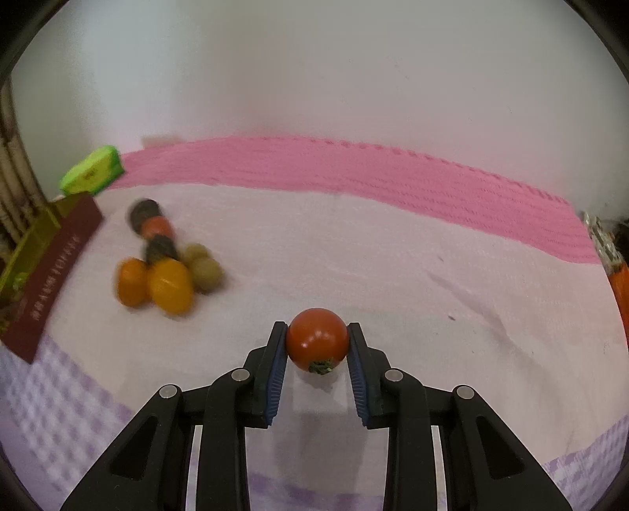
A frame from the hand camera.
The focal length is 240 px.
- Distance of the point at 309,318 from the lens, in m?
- 0.108 metres
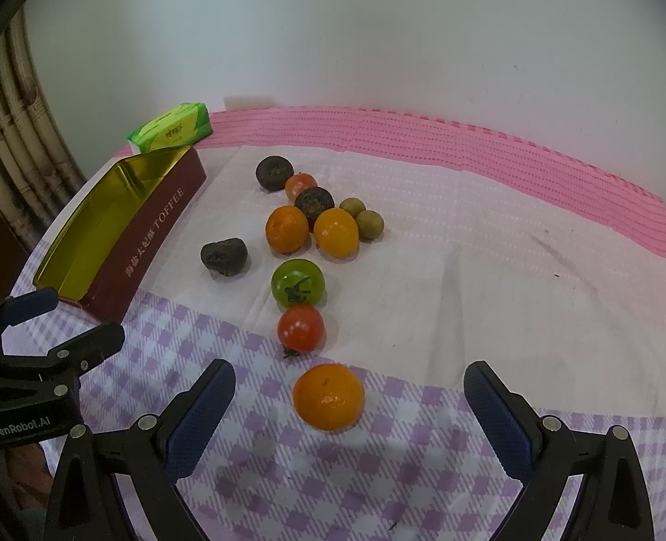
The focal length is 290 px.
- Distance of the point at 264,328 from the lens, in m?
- 0.204 metres
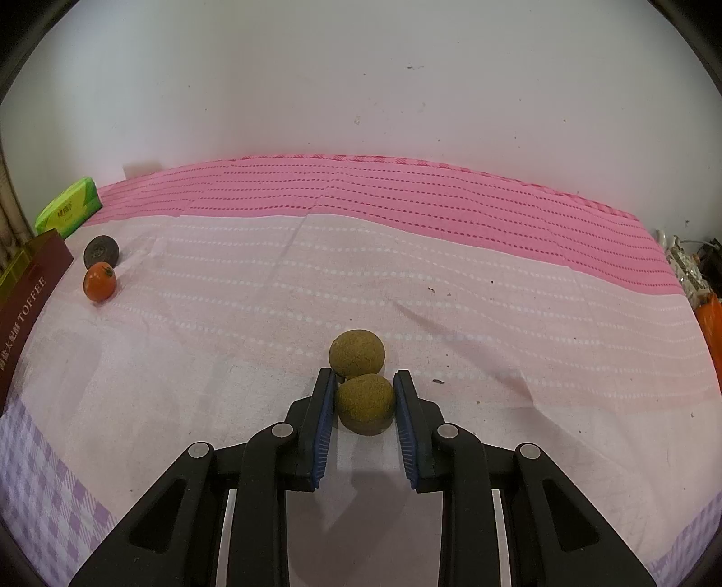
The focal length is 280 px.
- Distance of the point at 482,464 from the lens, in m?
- 0.061 metres
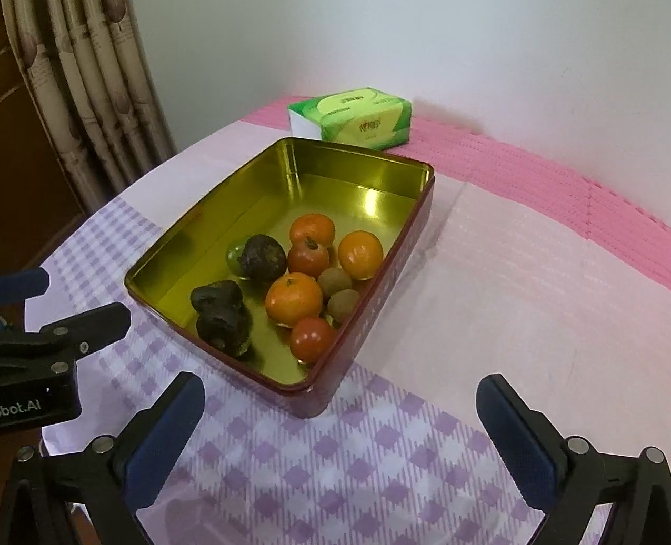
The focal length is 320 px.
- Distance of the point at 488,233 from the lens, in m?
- 0.287 metres
